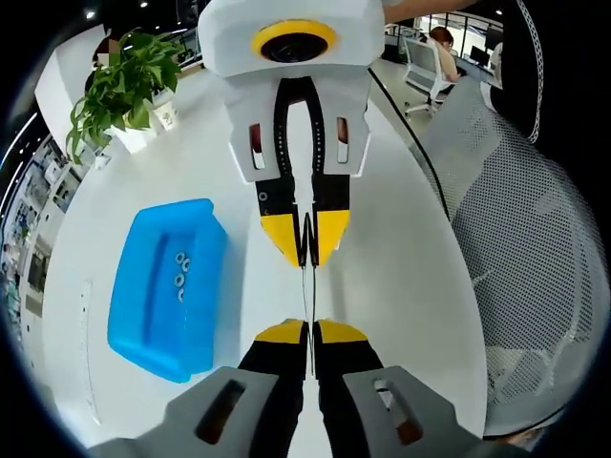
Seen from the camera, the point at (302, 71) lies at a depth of 8 cm.
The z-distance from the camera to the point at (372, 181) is 24 cm.
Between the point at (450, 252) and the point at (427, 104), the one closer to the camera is the point at (450, 252).
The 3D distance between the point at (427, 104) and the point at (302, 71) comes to 226 cm.
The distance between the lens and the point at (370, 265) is 19 cm.
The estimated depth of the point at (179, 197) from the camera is 26 cm.
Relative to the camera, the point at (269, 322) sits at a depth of 17 cm.
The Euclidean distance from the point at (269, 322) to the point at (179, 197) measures 23 cm.
